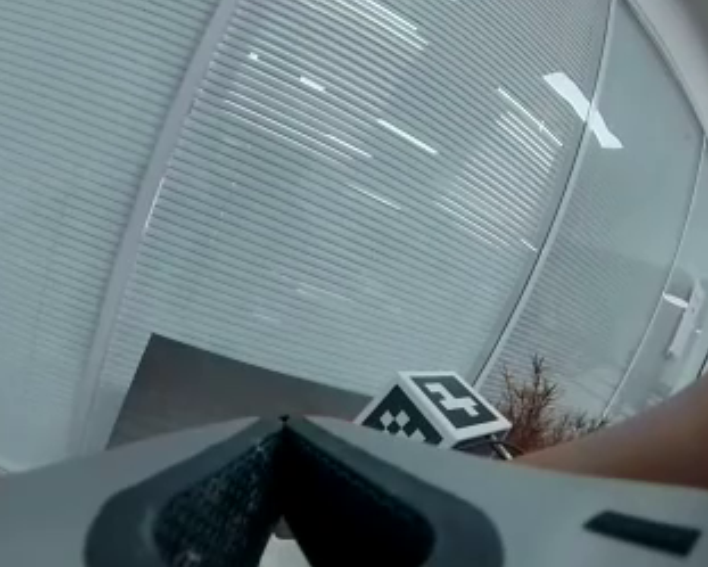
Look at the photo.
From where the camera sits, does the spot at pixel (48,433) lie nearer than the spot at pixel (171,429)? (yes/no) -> No.
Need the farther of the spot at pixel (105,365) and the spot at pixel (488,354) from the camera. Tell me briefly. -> The spot at pixel (488,354).
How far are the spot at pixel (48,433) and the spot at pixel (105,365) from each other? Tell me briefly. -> Straight line: 0.320 meters.
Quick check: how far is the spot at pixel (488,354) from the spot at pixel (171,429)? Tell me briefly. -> Just about 1.001 meters.
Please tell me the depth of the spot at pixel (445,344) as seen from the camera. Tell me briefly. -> About 1.054 meters.
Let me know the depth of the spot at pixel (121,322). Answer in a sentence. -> I'd estimate 0.680 meters.
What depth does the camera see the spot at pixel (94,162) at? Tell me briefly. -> Somewhere near 0.567 meters.
